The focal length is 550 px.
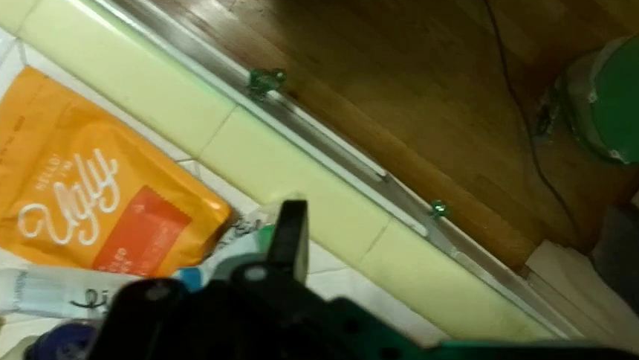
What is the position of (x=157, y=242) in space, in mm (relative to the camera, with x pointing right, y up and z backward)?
(-114, -44, -393)

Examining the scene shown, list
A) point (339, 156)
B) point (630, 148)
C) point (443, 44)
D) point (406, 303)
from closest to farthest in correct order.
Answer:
point (406, 303) < point (339, 156) < point (630, 148) < point (443, 44)

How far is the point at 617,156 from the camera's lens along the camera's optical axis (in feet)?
3.891

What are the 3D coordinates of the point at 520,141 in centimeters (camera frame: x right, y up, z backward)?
(51.8, 9.9, -137.6)

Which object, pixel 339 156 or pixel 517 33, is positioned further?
pixel 517 33

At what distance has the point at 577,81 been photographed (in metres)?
1.219

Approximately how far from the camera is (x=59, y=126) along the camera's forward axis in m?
0.408

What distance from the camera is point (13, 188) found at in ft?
1.371

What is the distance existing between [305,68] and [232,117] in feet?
2.997

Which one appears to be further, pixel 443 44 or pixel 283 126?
pixel 443 44

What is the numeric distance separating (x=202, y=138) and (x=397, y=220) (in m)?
0.171

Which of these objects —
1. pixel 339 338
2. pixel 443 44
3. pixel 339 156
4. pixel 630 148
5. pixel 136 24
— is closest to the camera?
pixel 339 338

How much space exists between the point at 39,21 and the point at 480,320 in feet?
1.380

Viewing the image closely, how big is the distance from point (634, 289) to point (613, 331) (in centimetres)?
111.0

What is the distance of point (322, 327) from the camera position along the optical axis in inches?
3.62

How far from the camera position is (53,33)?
1.326ft

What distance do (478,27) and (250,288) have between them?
1.327m

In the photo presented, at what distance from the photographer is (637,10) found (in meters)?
1.330

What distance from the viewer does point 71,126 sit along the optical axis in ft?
1.338

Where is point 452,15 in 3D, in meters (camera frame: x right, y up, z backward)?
(0.326, 0.402, -1.303)

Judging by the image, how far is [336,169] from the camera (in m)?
0.463

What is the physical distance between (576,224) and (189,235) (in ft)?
4.275

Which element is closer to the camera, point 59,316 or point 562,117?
point 59,316
